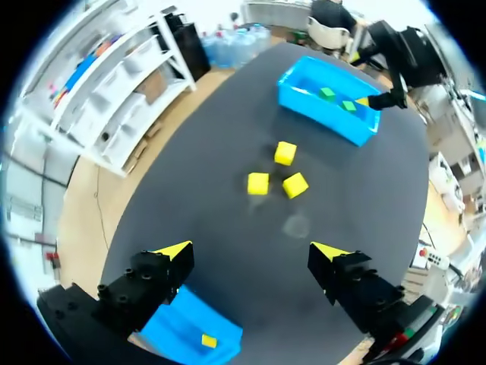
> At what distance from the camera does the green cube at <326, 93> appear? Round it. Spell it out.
thirty centimetres
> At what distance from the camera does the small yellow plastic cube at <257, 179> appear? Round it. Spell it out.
twenty-seven centimetres
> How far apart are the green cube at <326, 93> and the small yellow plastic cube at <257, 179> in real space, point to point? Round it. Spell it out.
twenty-seven centimetres
